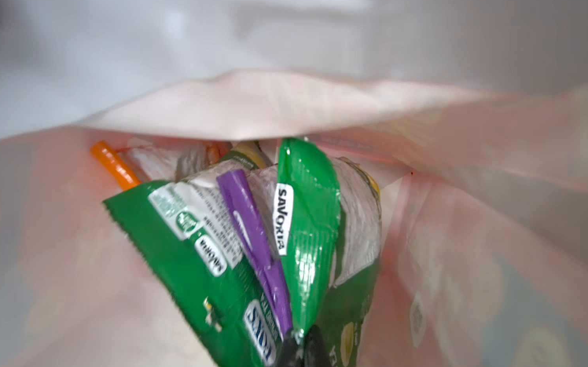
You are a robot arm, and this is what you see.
Give the depth of the spot at pixel (163, 213) relative to the camera.
A. 0.6 in
B. 2.3 in
C. 4.6 in
D. 1.2 in
C
i need the depth for the spot at pixel (326, 268)
A. 7.5 in
B. 16.1 in
C. 3.5 in
D. 34.6 in
C
Is the spot at pixel (300, 266) less than 8.4 in out from the lens?
A. No
B. Yes
B
The spot at pixel (324, 296) is how far from the spot at pixel (320, 184)?
A. 1.4 in
B. 2.8 in
A
I'm checking: the spot at pixel (320, 184) further than 5 in from the camera?
A. Yes
B. No
B
